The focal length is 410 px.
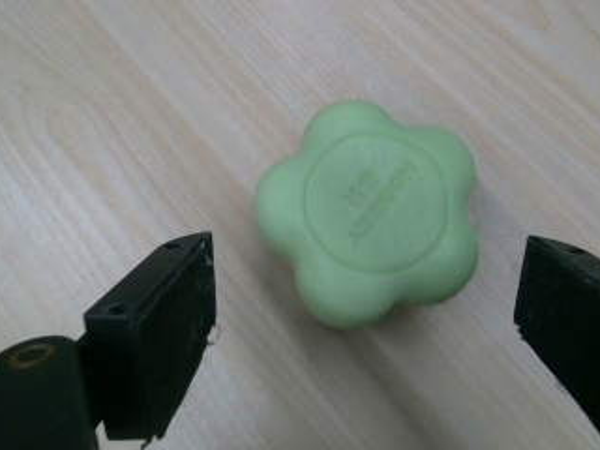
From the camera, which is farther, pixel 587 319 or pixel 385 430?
pixel 385 430

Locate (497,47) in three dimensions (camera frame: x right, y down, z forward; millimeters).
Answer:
(77, -69, 154)

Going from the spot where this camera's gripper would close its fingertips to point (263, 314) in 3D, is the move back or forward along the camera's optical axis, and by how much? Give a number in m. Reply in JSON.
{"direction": "forward", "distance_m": 0.027}

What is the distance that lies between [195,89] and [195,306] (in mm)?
99

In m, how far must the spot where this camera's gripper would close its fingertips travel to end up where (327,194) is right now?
0.02

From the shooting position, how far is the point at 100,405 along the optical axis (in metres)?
0.07

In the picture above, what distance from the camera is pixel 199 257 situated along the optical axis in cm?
8.6

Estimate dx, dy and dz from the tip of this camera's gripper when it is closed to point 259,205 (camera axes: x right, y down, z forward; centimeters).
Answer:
(-2.7, -1.2, 0.2)

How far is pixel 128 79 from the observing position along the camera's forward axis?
15.6cm

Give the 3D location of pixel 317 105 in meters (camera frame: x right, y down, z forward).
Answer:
(0.007, -0.044, 0.152)

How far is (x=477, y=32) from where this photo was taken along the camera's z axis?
15.5 centimetres

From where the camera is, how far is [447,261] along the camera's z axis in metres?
0.10

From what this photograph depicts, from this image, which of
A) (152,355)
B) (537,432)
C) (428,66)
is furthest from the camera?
(428,66)

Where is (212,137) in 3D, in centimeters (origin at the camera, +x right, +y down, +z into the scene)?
(-3.1, -3.2, 15.1)

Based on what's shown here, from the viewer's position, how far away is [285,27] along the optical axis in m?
0.16

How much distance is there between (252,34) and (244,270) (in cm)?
9.1

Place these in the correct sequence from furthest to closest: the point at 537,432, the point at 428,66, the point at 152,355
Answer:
the point at 428,66 > the point at 537,432 > the point at 152,355

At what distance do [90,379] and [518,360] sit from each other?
128 mm

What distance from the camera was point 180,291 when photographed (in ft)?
0.25

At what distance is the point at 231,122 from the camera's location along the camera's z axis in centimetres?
15.2

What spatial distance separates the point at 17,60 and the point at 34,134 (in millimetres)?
31

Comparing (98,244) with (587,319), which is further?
(98,244)

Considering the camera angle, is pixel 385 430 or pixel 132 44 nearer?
pixel 385 430

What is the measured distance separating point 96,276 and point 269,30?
0.360ft

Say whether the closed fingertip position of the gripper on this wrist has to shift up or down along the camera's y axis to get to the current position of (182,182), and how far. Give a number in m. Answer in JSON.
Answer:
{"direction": "up", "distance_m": 0.021}

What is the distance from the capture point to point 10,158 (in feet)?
0.50

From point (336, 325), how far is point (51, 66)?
0.468 ft
